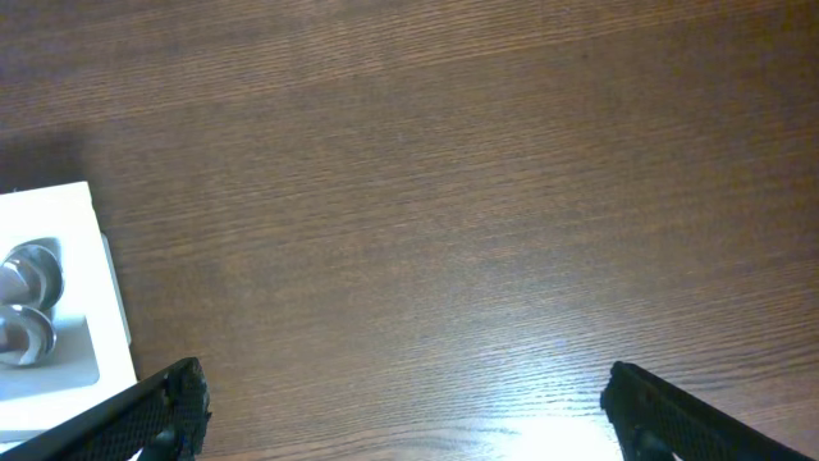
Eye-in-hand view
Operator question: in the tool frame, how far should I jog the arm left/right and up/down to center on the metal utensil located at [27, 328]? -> left by 23.0 centimeters / down by 8.7 centimeters
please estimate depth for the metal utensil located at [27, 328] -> 24.9 centimeters
